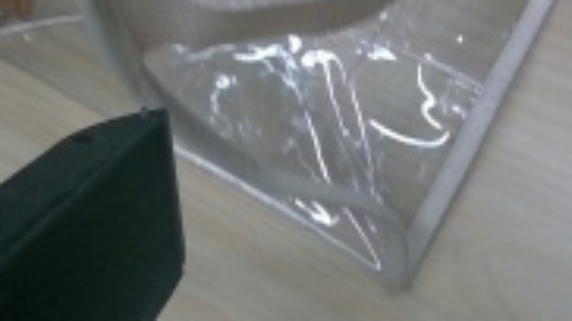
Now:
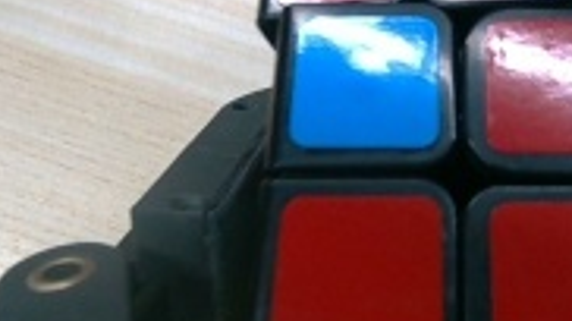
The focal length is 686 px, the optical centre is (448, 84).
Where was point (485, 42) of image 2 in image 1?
out of view
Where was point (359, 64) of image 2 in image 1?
out of view
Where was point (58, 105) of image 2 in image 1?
out of view
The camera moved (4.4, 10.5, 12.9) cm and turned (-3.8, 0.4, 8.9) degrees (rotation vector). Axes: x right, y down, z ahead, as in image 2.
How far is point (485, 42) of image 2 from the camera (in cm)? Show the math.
In image 1: out of view, so can't triangulate
Depth by eye ≈ 7.0 cm
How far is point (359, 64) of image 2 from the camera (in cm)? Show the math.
In image 1: out of view, so can't triangulate
Depth by eye ≈ 7.0 cm
